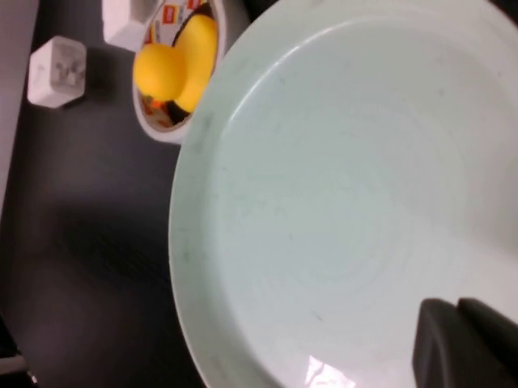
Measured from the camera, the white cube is 40cm away.
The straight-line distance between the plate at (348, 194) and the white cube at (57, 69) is 30cm.
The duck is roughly 4cm across.
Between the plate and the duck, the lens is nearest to the plate.
